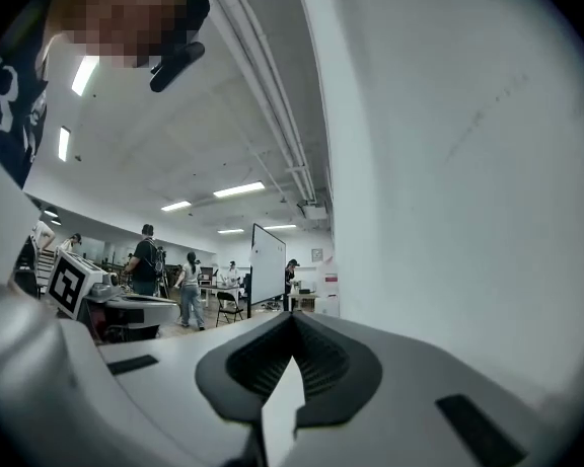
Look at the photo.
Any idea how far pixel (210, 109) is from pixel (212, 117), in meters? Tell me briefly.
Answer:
Somewhere around 0.13 meters.
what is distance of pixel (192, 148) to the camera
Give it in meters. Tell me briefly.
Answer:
I'd estimate 2.42 meters.
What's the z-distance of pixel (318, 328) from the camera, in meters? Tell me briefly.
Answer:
0.08 meters or so.
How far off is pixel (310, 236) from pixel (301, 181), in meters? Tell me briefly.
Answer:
That's roughly 2.78 meters.
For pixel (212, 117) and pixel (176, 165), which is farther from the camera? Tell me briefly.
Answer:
Pixel (176, 165), it's more distant.
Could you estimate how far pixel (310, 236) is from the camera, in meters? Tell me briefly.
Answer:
Looks like 5.31 meters.
